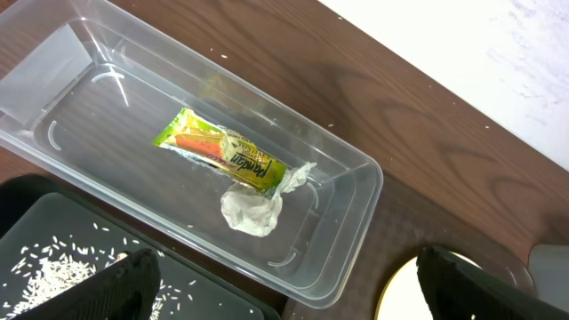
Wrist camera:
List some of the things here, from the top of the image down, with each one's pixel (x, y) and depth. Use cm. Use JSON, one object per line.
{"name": "clear plastic container", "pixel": [86, 86], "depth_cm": 30.4}
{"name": "yellow snack wrapper", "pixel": [222, 148], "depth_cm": 29.9}
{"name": "black tray", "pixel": [36, 209], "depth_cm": 26.4}
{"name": "crumpled white tissue", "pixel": [244, 210], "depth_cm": 28.3}

